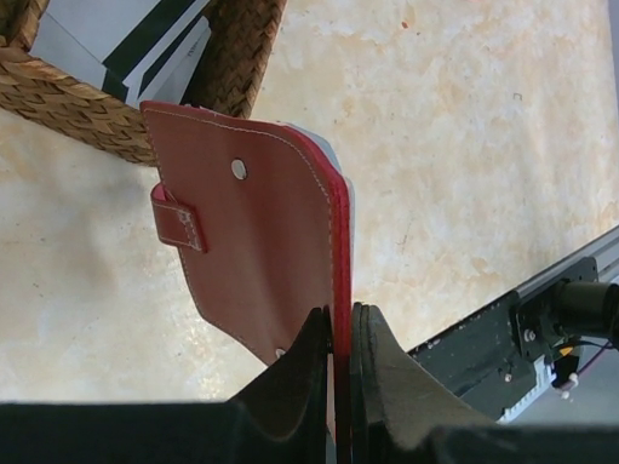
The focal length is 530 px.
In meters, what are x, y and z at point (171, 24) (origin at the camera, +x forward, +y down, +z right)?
(0.299, -0.114, -0.076)

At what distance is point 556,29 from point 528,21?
0.065 meters

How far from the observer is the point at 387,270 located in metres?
0.425

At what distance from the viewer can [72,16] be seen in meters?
0.268

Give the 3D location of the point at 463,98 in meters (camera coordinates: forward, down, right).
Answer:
(0.490, -0.126, 0.146)

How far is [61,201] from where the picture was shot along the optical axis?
279mm

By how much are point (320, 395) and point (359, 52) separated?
35.7 centimetres

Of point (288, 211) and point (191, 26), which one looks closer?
point (288, 211)

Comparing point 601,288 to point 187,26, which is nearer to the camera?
point 187,26

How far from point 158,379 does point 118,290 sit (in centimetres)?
5.8

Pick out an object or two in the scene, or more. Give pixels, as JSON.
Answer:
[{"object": "dark red card holder", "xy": [250, 236]}]

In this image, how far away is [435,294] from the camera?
463mm

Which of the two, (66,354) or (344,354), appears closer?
(344,354)

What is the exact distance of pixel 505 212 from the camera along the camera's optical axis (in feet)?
1.750

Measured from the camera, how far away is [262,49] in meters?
0.266

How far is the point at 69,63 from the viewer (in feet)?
0.876

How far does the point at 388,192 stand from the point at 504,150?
0.182 m

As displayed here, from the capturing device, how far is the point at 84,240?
0.286m
